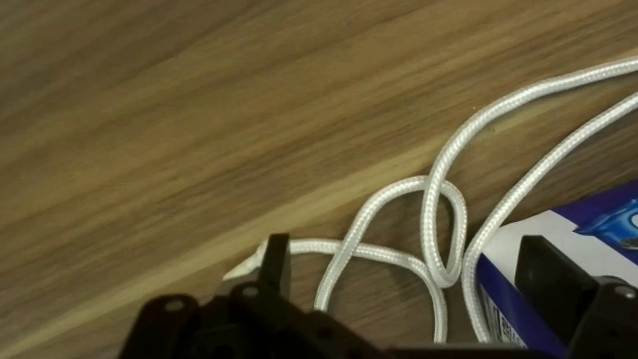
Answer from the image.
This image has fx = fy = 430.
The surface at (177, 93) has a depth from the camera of 17.9 cm.
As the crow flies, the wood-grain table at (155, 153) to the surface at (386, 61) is 10.8 cm.
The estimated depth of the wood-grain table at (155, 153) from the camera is 18.6 cm.
